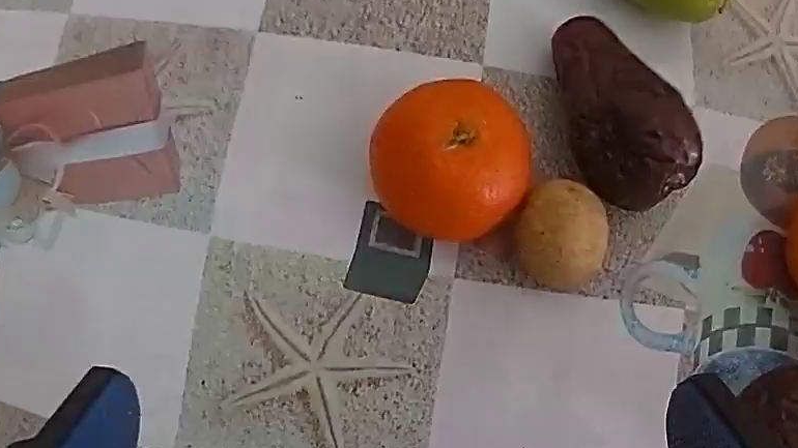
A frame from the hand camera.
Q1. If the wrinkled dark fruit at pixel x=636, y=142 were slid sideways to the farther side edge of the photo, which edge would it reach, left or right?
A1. left

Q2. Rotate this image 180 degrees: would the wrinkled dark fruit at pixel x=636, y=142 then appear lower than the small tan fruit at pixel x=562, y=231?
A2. yes

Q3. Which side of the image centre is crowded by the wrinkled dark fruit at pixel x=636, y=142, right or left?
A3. right

